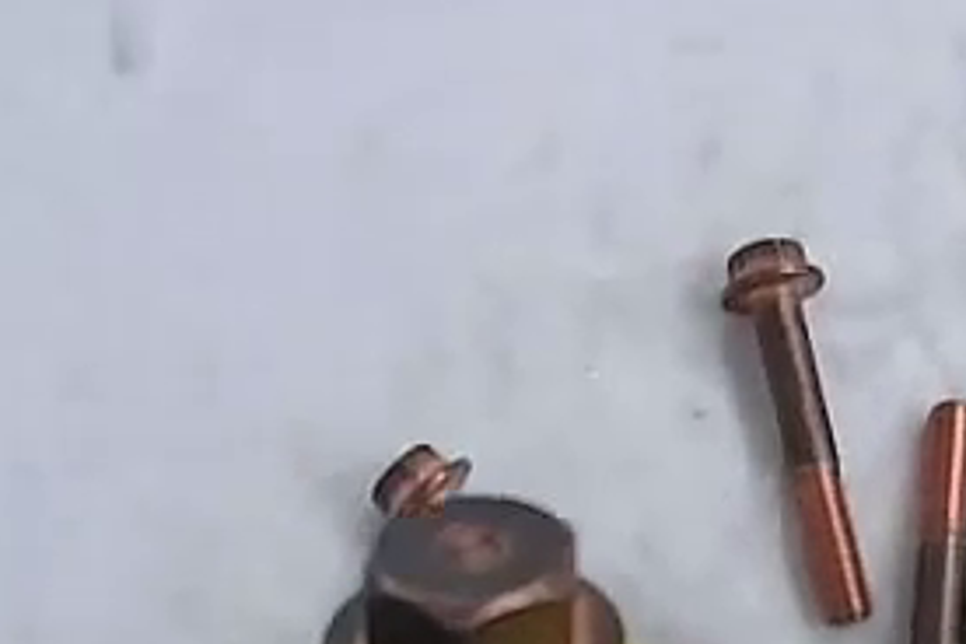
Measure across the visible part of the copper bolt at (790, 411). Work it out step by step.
Physical size ≈ 7.9 cm
Endpoints: (766, 239), (819, 613)
Apparent size = sqrt((819 - 766)^2 + (613 - 239)^2) = 378 px
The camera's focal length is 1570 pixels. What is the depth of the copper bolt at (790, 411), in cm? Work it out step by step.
Depth = focal length * physical size / apparent size = 1570 * 7.9 / 378 = 32.8 cm
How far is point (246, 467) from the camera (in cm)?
32.2
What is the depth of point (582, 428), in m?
0.32
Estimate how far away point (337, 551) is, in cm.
31.6
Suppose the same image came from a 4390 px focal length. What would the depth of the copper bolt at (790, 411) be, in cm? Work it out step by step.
Depth = focal length * physical size / apparent size = 4390 * 7.9 / 378 = 91.7 cm
